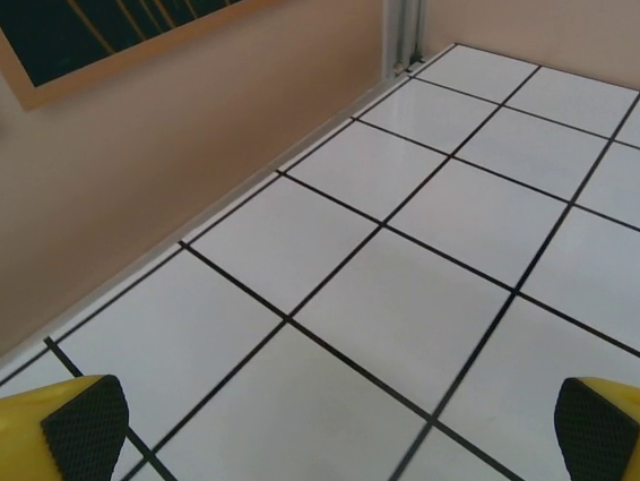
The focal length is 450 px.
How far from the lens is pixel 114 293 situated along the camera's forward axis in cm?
29.8

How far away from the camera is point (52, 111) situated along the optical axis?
0.899ft

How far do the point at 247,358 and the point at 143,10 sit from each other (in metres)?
0.234

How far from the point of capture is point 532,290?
10.80 inches

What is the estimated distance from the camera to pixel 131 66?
0.299 meters

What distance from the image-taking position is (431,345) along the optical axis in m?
0.254

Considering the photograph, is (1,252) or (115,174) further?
(115,174)

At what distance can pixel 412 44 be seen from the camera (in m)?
0.523

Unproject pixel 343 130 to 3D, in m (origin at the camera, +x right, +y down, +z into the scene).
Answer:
(0.022, -0.101, 0.412)

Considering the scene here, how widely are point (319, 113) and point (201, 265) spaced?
0.754 feet

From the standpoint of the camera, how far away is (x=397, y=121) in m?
0.415

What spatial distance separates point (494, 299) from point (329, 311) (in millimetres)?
102

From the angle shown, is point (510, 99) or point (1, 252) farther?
point (510, 99)

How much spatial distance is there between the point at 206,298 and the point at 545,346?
0.205 m

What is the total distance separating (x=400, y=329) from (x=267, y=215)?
0.136m

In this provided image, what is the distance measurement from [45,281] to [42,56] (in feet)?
0.472

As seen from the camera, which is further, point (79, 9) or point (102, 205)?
point (102, 205)

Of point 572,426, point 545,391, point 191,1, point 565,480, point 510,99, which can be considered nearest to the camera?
point 572,426

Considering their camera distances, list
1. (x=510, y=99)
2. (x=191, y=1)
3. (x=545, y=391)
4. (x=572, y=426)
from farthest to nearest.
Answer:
(x=510, y=99) > (x=191, y=1) > (x=545, y=391) > (x=572, y=426)

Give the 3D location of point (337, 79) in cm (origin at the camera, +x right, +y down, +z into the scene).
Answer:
(1.9, -17.0, 47.0)

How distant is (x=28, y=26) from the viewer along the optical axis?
25.1 cm

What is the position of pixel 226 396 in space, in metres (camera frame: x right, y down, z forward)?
(-0.050, 0.084, 0.243)

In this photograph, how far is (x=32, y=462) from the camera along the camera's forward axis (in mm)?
69
